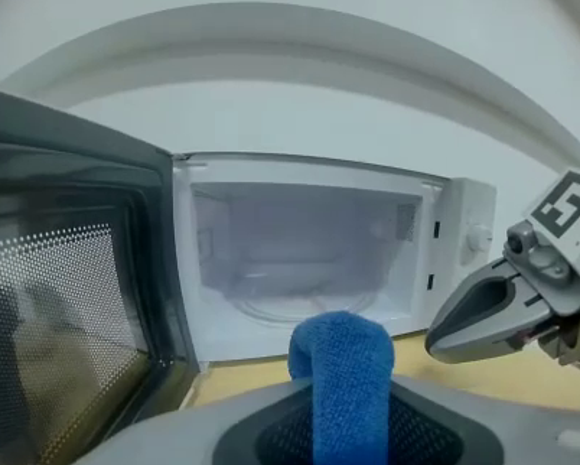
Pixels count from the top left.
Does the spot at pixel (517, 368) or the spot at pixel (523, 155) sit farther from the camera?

The spot at pixel (523, 155).

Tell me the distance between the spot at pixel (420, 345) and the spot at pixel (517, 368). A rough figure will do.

Approx. 16cm.

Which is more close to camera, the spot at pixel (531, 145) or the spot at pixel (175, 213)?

The spot at pixel (175, 213).

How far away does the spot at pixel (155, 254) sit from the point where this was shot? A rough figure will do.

Approx. 19cm.

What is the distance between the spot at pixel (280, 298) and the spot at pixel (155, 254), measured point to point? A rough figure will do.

Approx. 22cm.

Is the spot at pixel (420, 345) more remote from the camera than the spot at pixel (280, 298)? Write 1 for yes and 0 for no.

0

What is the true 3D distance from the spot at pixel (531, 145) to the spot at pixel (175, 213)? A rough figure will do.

Approx. 138cm.

